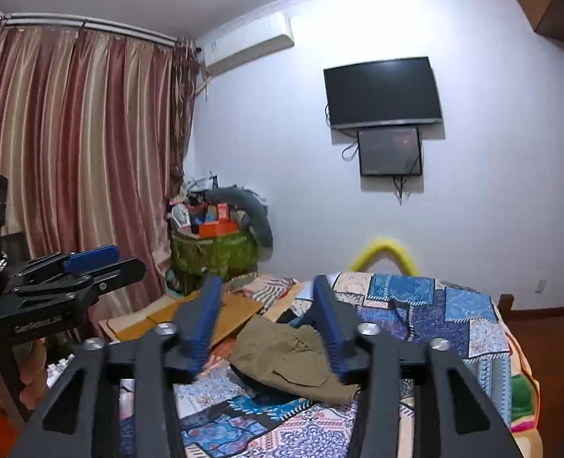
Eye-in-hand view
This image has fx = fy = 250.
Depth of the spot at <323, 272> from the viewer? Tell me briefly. It's 1.79 metres away.
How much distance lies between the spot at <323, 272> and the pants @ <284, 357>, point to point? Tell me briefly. I get 1.31 metres.
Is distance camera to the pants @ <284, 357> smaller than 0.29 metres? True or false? False.
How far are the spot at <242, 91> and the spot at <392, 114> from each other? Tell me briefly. ~1.22 metres
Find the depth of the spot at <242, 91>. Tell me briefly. 1.82 metres.
